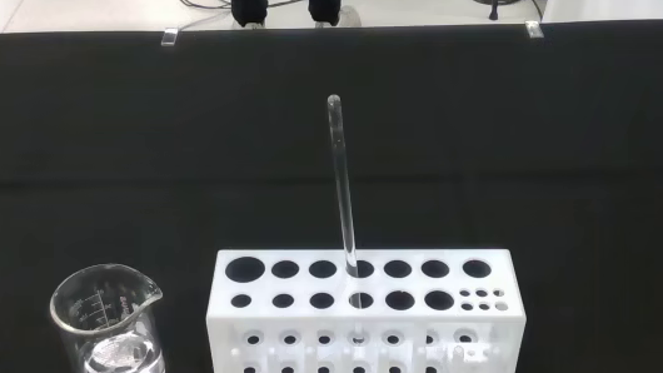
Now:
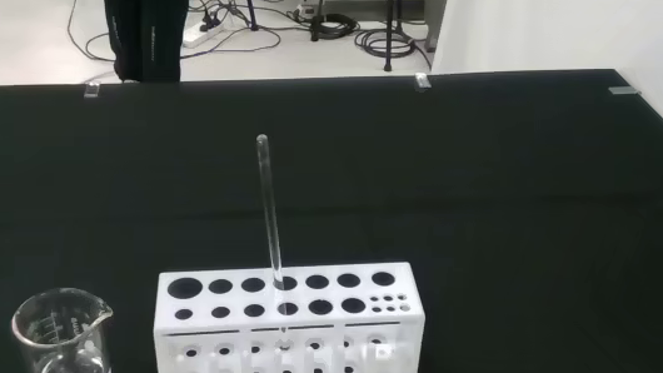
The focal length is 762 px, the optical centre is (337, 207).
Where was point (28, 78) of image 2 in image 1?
[124, 24]
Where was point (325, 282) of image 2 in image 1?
[407, 269]
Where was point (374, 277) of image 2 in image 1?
[466, 266]
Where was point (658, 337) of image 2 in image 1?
out of view
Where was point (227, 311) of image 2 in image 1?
[290, 299]
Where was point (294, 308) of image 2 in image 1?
[369, 300]
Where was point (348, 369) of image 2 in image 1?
[430, 371]
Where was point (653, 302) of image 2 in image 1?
out of view
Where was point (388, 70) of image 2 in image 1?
[494, 18]
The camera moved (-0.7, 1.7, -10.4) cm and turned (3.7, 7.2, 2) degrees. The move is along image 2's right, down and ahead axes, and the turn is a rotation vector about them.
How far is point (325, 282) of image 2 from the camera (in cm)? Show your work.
In image 1: (407, 269)
Lens distortion: small
Without the rotation = (407, 269) rotated by (-3.7, -7.2, -2) degrees = (314, 318)
Parallax in y = 318 − 282 = 36 px
Pixels from centre = 318 − 207 = 111 px
Depth = (focal length × move down − pixels from centre × move ahead) / parallax = (762 × 1.7 − 111 × (-10.4)) / 36 = (1295.4 − (-1154.4)) / 36 = 2449.8 / 36 = 68.1 cm
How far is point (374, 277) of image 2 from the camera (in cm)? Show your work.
In image 1: (466, 266)
Lens distortion: small
Without the rotation = (466, 266) rotated by (-3.7, -7.2, -2) degrees = (372, 312)
Parallax in y = 312 − 277 = 35 px
Pixels from centre = 312 − 207 = 105 px
Depth = (focal length × move down − pixels from centre × move ahead) / parallax = (762 × 1.7 − 105 × (-10.4)) / 35 = (1295.4 − (-1092)) / 35 = 2387.4 / 35 = 68.2 cm
